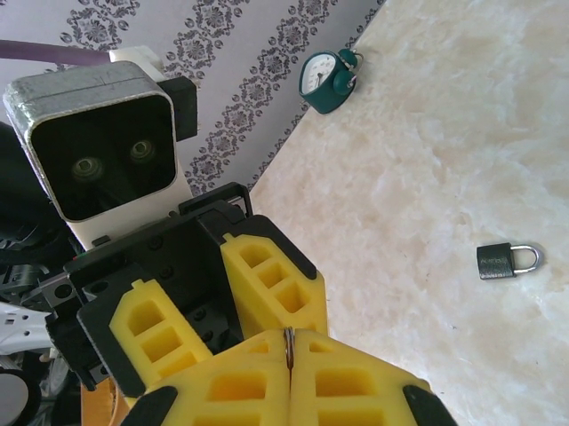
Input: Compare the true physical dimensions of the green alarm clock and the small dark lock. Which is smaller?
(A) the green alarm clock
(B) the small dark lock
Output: B
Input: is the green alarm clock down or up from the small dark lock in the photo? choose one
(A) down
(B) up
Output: B
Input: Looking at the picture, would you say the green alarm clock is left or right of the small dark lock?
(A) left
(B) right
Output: A
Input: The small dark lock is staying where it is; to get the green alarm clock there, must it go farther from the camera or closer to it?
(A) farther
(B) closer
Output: B
